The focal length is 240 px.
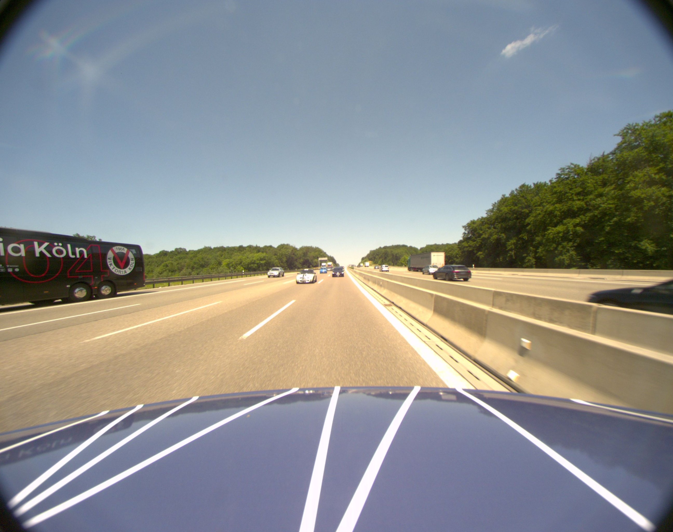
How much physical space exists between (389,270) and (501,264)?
5047 cm

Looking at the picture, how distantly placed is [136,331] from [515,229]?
75684mm

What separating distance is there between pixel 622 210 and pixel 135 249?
186 feet

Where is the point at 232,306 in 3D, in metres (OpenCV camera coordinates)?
(-4.75, 1.70, 10.62)

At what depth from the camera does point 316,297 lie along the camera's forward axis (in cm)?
1286

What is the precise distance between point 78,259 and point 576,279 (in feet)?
119

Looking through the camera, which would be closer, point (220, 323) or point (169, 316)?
point (220, 323)

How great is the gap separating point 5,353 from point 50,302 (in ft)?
37.7

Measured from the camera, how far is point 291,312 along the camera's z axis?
8.83m

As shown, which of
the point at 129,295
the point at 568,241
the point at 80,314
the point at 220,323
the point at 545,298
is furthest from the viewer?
the point at 568,241

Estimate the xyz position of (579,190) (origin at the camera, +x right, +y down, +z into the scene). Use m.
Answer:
(42.43, -13.65, 41.51)

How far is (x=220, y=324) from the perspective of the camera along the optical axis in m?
7.30

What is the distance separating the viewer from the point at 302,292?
1574 cm

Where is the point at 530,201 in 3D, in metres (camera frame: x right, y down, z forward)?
(45.16, -15.57, 55.32)

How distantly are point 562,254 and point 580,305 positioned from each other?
43.3 metres

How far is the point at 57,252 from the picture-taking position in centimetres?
1187

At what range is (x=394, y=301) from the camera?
9426 millimetres

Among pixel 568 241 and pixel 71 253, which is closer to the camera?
pixel 71 253

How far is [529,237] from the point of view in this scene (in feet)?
195

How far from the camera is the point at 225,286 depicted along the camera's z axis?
22.8 metres

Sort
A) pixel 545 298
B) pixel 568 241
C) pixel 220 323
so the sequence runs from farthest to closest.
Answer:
pixel 568 241 → pixel 545 298 → pixel 220 323

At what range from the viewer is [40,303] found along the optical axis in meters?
12.7

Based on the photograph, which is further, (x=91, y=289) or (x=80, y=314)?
(x=91, y=289)
